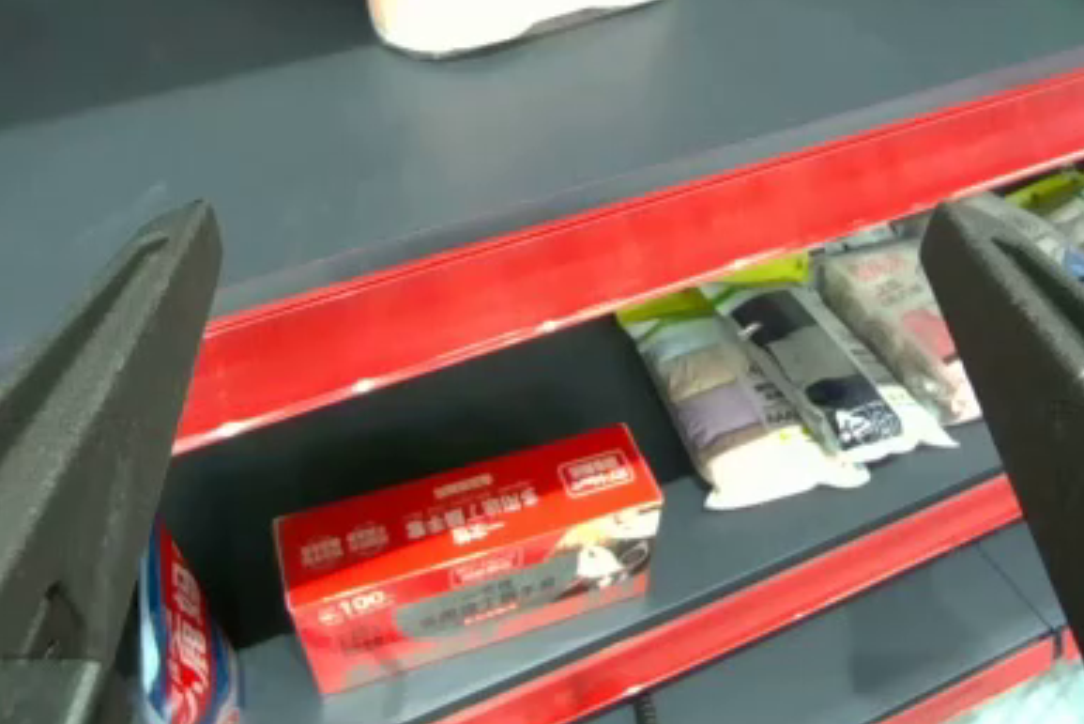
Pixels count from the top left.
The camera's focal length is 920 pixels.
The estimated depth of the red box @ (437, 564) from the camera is 56.0 cm.
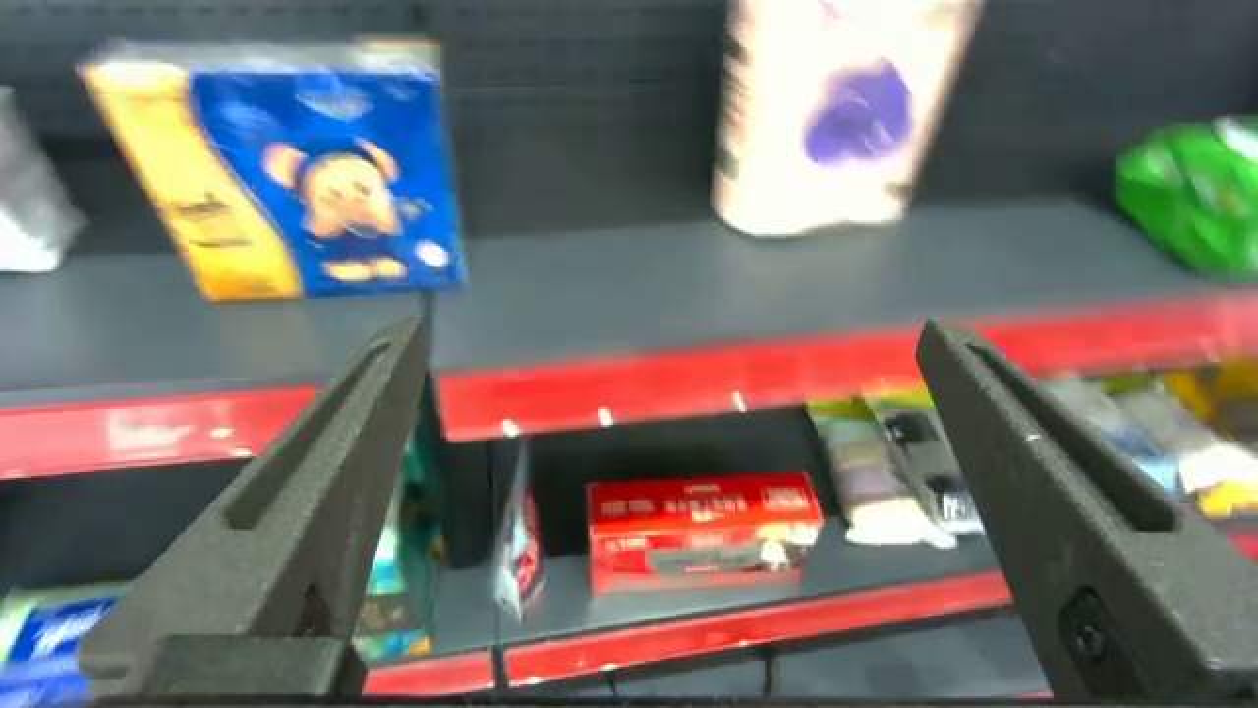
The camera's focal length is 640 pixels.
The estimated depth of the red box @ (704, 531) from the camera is 65.6 cm.
